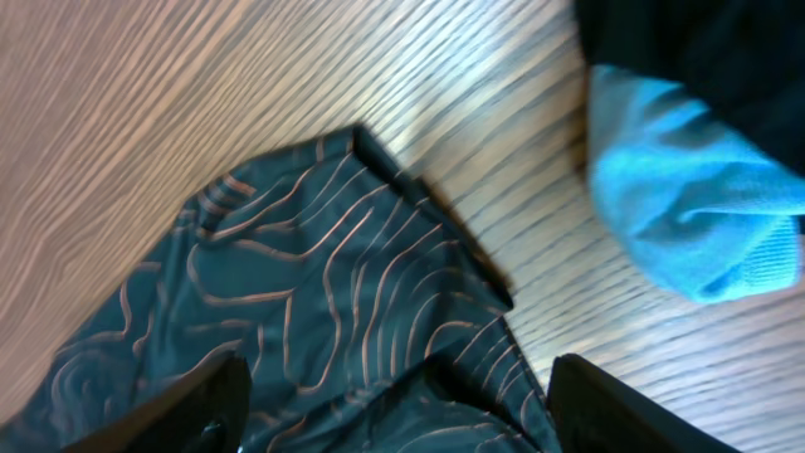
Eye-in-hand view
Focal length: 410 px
(1) Which way sideways should the fabric at (x=697, y=200) move so that it sits halfway across the photo horizontally?
Solution: left
(2) Could the fingertips reach the cloth at (x=722, y=45) only by traveling more than 0.08 meters in a straight line? Write 1 for yes and 0 for no.
Solution: 1
(3) Does a 0.02 meters forward stroke of the gripper carry the fingertips past the fabric at (x=697, y=200)? Write 1 for yes and 0 for no.
Solution: 0
(4) Judging by the image, which way, down or up, should the cloth at (x=722, y=45) go to reach the fabric at (x=697, y=200)?
Solution: down
